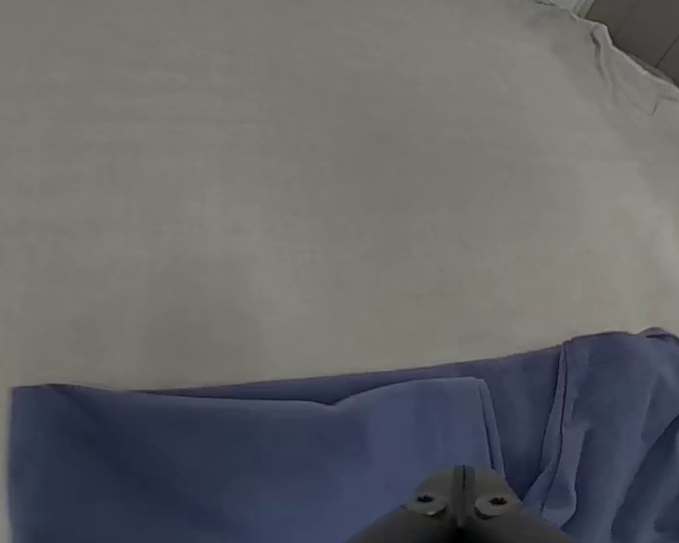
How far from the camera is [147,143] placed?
0.296m

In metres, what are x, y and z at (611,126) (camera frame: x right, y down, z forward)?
(0.357, -0.201, 0.530)

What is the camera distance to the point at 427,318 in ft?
0.903

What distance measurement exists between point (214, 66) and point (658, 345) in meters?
0.396

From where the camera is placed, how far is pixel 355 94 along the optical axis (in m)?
0.394

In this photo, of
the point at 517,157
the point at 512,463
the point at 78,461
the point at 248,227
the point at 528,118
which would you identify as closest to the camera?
the point at 78,461

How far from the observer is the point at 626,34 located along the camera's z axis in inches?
32.15

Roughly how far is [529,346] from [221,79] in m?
0.311

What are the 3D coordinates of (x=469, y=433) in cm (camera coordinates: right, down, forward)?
(6.2, 8.1, 21.5)

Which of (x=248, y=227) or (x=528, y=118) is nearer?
(x=248, y=227)

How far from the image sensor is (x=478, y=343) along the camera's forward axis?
0.901ft

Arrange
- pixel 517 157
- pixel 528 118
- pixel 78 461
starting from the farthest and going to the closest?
pixel 528 118
pixel 517 157
pixel 78 461

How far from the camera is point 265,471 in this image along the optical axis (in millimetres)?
188

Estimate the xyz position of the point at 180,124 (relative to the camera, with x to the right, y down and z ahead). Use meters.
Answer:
(-0.117, -0.101, 0.314)

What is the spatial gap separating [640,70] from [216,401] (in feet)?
3.111

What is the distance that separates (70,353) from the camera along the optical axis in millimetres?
206

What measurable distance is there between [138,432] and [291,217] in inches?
6.22

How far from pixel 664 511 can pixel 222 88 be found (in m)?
0.421

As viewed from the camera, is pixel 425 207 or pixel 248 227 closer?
pixel 248 227

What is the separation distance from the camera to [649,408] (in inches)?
8.63

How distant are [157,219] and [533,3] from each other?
98.5 cm

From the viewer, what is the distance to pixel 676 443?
8.18 inches
